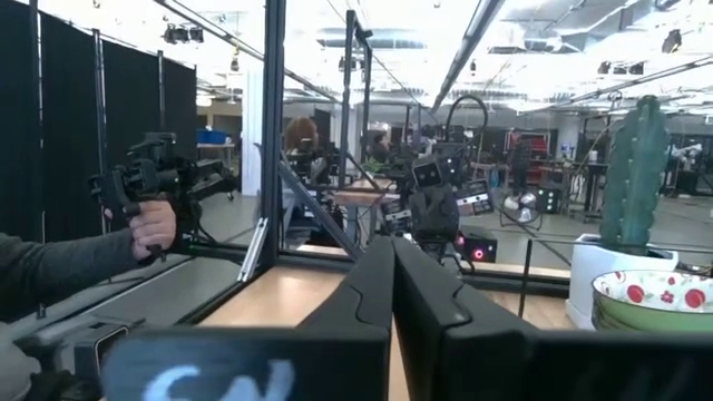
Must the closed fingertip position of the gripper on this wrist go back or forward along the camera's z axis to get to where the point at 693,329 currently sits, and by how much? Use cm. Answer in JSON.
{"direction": "forward", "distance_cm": 22.4}

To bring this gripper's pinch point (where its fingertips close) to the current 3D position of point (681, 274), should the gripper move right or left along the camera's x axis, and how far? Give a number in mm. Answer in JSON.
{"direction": "right", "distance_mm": 363}

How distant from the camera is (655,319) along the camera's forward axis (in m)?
0.340

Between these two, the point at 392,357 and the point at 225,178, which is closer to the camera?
the point at 392,357

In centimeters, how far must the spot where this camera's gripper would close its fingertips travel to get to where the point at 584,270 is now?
64.9

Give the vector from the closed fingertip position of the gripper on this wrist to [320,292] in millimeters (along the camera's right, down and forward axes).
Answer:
(-85, 173, 681)

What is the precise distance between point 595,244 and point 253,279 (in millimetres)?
705

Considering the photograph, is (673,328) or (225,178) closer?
(673,328)

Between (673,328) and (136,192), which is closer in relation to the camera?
(673,328)

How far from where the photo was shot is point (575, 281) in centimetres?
65.0

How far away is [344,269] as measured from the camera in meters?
0.926

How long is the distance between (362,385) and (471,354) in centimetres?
2.2

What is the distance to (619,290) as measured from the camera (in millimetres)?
428

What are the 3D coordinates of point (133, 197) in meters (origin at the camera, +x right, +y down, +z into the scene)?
(-0.477, -0.012, 0.784)

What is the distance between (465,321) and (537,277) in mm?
873

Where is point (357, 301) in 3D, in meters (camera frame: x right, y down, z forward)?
(0.000, 0.018, 0.069)

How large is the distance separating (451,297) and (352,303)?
0.019 m

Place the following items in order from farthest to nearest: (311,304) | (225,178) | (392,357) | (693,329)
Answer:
(225,178) > (311,304) > (392,357) > (693,329)

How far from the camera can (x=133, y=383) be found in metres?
0.038

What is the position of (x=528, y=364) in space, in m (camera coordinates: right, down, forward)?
(0.018, 0.017, 0.038)

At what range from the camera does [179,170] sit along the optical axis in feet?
3.048

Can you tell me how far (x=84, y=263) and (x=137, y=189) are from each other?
0.181m

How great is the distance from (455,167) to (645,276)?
30.4 cm

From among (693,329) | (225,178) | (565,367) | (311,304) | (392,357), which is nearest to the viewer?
(565,367)

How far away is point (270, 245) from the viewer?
0.960 metres

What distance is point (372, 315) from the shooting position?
0.064m

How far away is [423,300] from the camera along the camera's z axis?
7.3 centimetres
